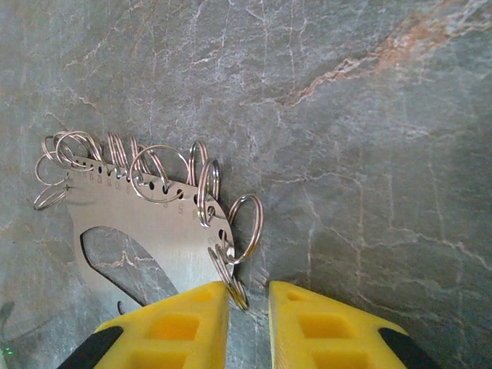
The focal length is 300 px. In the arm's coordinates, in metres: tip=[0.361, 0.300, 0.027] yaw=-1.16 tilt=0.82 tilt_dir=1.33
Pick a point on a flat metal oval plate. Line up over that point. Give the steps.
Flat metal oval plate: at (146, 231)
Going straight down, the gripper lands at: (263, 289)
Offset right in the picture ~ -0.066 m
Offset up in the picture ~ 0.013 m
Picture right, in the arm's axes = (cos(yaw), sin(yaw)) = (cos(-1.16), sin(-1.16)) = (0.399, -0.917)
Picture up, in the arm's axes = (-sin(yaw), cos(yaw)) = (0.917, 0.399)
Move = offset right * picture right + offset up * picture up = -0.066 * (0.399, -0.917) + 0.013 * (0.917, 0.399) = (-0.014, 0.066) m
New position = tip + move = (0.361, 0.300) + (-0.014, 0.066) = (0.347, 0.366) m
Length of the move = sqrt((-0.014)**2 + 0.066**2) = 0.067 m
Lined up before moving (within 0.02 m)? 0.067 >= 0.02, so no
